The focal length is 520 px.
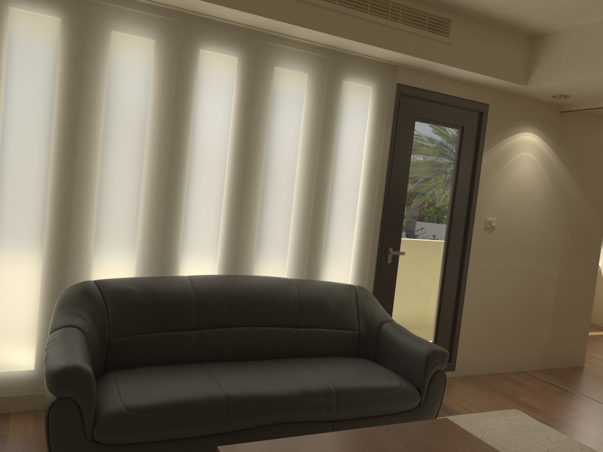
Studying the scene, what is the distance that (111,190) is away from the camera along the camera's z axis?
329 centimetres

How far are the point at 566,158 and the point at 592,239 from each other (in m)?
0.96

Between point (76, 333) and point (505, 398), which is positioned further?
point (505, 398)

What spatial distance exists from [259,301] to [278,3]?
6.28ft

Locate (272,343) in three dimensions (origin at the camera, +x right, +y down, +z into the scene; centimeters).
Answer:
(-19, 76, 339)

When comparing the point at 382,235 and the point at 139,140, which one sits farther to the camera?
the point at 382,235

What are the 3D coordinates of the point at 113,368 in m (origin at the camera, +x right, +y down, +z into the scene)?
(-1.07, 0.81, 2.98)

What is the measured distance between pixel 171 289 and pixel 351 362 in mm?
1245

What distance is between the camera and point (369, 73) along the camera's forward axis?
4018 mm

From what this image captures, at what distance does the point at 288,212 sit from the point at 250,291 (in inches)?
28.8

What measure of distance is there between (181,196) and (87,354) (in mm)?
1251

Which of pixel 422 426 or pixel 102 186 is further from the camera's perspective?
pixel 102 186

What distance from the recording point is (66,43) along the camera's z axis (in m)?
3.09

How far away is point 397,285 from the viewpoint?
444cm

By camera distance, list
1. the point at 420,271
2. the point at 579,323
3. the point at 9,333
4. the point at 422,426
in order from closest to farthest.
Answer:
the point at 422,426 < the point at 9,333 < the point at 420,271 < the point at 579,323

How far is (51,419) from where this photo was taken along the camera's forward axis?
2.32 meters

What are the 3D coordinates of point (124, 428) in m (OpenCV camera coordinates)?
(-0.82, 0.94, 2.43)

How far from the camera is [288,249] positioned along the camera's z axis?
3872mm

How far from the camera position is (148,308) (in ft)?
10.1

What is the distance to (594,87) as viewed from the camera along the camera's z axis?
4.16 metres

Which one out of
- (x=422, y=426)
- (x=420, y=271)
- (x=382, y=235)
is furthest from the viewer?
(x=420, y=271)

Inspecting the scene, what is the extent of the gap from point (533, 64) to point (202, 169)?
113 inches

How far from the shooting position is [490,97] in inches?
180
